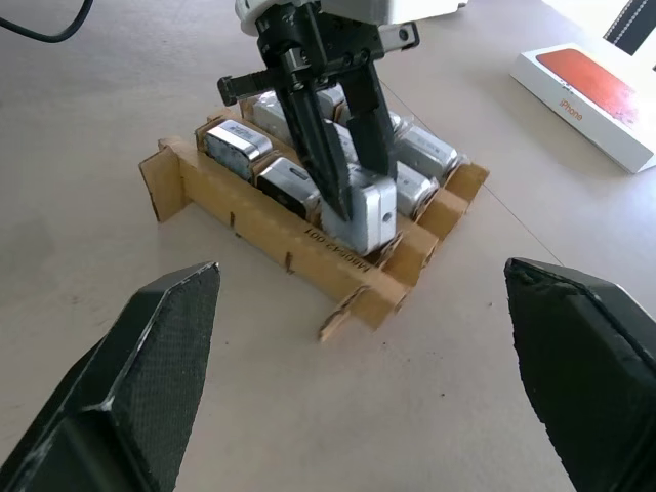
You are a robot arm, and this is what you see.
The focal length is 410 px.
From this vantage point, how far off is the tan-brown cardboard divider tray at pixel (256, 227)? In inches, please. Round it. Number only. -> 10
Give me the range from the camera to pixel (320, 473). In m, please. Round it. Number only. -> 0.20
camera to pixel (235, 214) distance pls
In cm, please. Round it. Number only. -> 26
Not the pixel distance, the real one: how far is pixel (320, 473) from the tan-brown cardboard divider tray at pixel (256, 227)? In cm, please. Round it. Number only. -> 14
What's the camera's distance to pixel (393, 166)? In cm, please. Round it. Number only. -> 23
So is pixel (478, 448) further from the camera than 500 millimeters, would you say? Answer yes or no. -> No.
